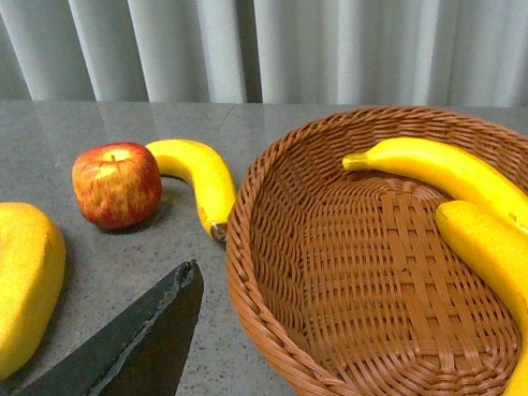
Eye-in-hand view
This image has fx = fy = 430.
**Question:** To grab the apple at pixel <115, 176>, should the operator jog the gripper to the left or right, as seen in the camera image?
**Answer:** left

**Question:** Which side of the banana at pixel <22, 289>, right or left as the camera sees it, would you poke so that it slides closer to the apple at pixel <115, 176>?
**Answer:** left

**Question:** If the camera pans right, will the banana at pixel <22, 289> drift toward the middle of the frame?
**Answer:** no

